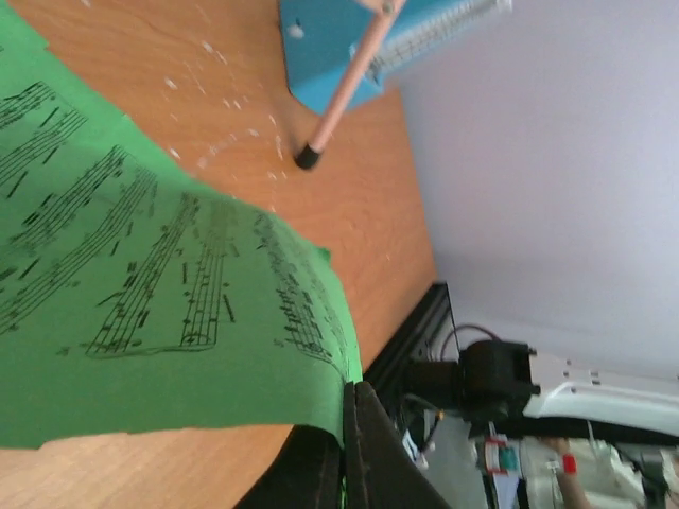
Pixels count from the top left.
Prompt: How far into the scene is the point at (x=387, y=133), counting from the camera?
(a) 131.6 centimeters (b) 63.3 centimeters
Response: b

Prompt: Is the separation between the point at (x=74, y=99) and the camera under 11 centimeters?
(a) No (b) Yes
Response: a

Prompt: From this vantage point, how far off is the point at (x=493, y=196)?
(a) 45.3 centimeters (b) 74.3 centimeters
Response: b

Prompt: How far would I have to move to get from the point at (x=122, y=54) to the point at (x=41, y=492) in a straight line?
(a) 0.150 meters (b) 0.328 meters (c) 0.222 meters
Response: c

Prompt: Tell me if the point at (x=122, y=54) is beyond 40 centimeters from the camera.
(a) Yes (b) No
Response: b

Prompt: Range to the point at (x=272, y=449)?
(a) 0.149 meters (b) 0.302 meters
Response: b

